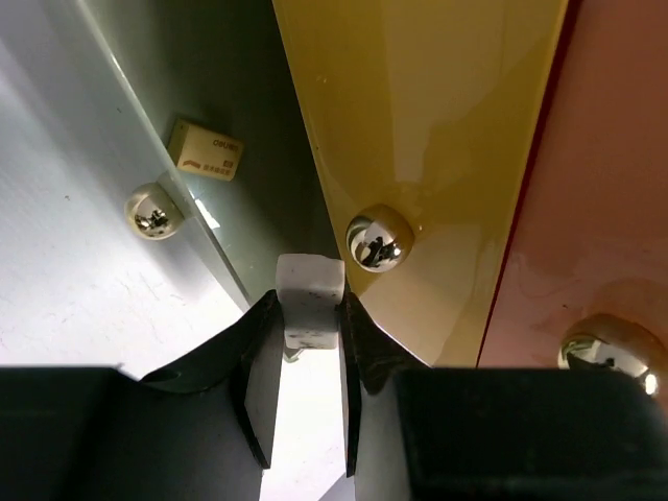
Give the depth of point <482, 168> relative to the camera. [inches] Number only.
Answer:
3.9
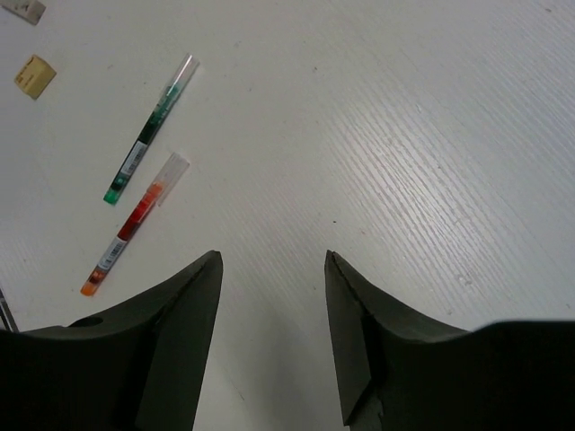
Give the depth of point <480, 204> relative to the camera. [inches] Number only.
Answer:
9.1
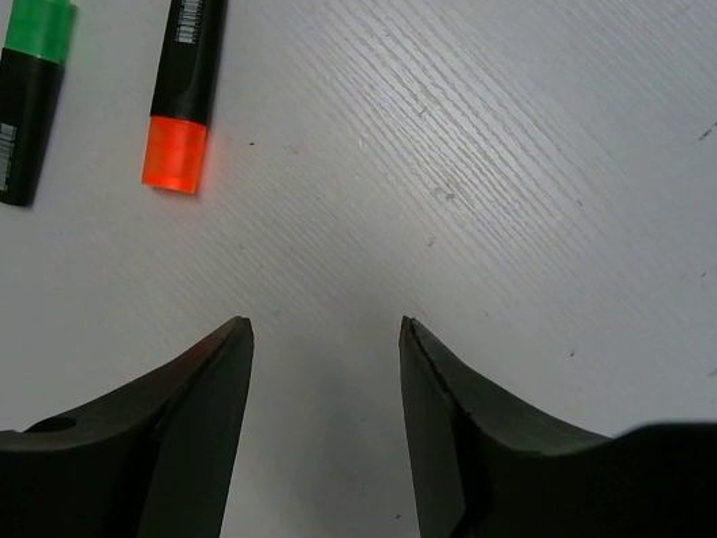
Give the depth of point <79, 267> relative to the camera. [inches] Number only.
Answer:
10.6
